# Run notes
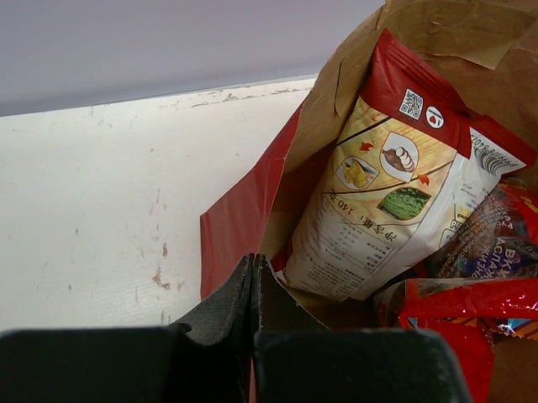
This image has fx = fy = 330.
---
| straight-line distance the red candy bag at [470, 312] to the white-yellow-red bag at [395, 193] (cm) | 8 |
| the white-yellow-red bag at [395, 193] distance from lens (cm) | 22 |
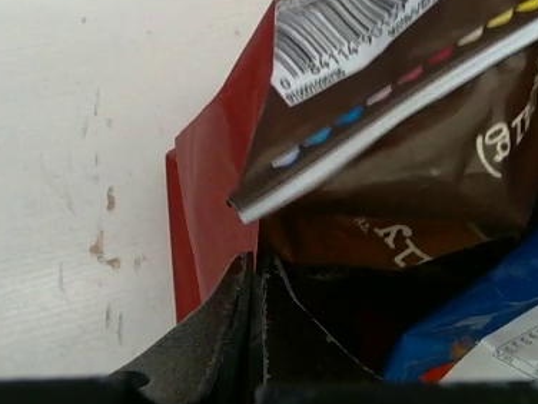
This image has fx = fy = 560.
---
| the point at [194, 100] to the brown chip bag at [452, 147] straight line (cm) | 31 |
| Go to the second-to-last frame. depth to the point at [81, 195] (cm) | 38 |
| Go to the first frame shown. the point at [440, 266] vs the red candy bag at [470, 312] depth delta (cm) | 5 |
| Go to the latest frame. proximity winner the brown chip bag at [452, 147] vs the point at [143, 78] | brown chip bag at [452, 147] |
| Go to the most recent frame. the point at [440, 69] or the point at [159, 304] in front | point at [440, 69] |
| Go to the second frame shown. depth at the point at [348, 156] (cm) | 9 |
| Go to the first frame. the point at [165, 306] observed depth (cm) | 36 |
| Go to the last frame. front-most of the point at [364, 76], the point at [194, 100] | point at [364, 76] |
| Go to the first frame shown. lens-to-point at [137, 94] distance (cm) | 43 |
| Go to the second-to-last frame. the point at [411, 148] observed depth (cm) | 21 |
